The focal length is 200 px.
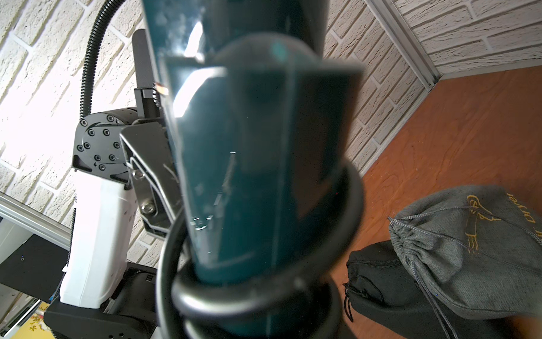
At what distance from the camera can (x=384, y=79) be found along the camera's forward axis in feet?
2.128

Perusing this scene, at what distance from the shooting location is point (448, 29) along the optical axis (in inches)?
18.68

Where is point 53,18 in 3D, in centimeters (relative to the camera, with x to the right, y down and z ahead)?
(-51.6, -33.4, 43.9)

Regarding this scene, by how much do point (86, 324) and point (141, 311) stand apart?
0.302 metres

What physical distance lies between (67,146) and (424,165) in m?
0.913

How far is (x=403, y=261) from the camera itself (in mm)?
290

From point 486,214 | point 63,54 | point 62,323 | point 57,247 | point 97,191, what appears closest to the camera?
point 97,191

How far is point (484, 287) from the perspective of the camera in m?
0.271

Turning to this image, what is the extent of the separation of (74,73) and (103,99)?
0.274 ft

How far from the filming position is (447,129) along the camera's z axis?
489 millimetres

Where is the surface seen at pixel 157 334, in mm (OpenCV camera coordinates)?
(-44, 60, 78)

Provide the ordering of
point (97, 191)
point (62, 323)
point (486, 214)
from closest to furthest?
point (97, 191) → point (62, 323) → point (486, 214)

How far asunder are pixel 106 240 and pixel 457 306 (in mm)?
444

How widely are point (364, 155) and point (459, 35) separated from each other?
335 millimetres

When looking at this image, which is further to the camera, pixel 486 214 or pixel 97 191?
pixel 486 214

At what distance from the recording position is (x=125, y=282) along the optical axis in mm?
286

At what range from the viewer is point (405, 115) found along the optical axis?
2.037 feet

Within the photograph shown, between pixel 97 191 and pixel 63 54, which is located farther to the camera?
pixel 63 54

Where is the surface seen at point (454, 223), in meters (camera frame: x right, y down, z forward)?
(0.248, 0.068, 0.287)

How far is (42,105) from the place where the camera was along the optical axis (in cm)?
48.1

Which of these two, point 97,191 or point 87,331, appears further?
point 87,331

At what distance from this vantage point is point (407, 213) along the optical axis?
0.309 meters

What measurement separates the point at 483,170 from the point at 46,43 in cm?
98.0
